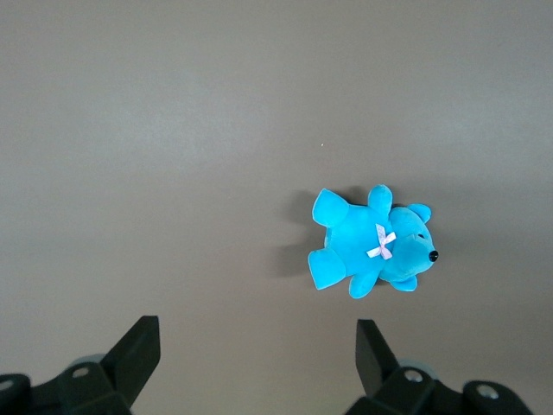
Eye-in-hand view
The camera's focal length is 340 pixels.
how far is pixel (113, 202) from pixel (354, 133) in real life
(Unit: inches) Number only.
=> 16.0
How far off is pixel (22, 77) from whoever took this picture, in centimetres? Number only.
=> 52.4
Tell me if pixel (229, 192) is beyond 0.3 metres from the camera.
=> yes
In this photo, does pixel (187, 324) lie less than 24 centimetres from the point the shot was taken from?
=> no
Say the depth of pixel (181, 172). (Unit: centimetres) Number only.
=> 54.0
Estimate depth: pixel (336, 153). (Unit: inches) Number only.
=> 20.6
